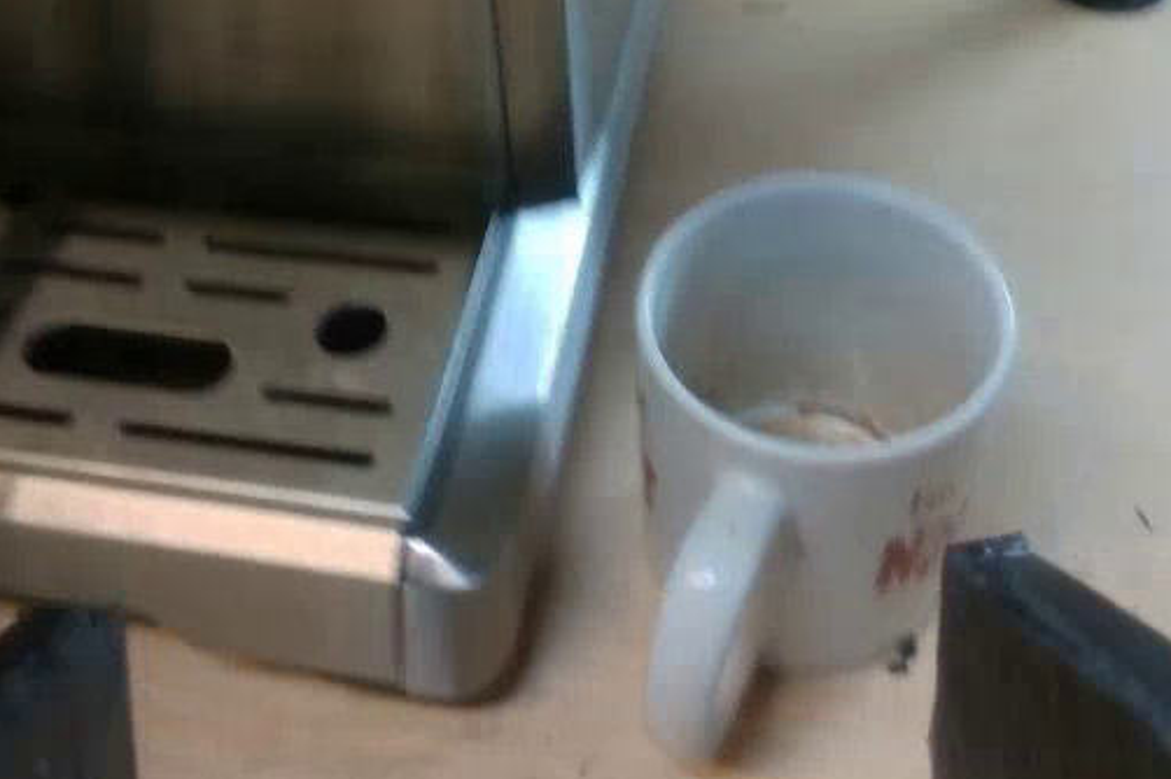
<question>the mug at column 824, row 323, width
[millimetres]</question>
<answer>73 mm</answer>
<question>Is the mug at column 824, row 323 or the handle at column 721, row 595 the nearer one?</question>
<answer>The handle</answer>
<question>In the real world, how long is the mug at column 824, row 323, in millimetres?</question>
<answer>121 mm</answer>
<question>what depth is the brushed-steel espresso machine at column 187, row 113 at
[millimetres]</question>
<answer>417 mm</answer>
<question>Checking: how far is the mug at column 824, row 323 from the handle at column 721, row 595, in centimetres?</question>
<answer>10.4 cm</answer>
